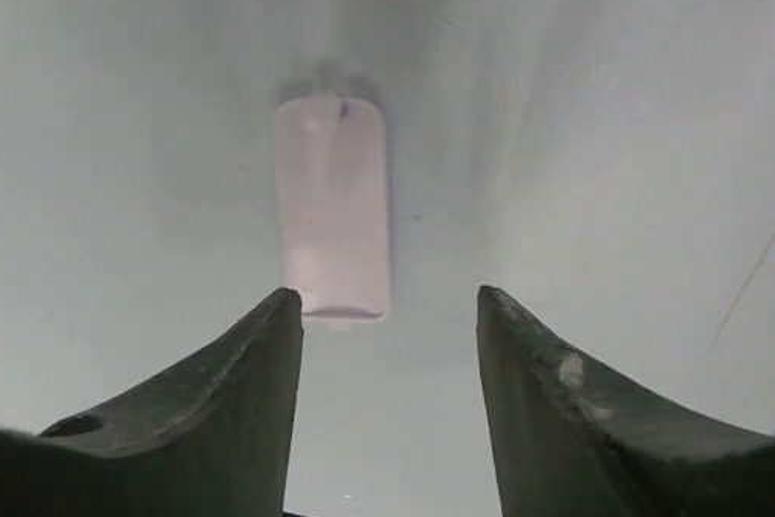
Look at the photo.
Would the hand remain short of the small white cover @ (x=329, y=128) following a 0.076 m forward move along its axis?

No.

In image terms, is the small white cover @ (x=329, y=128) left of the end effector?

Yes.

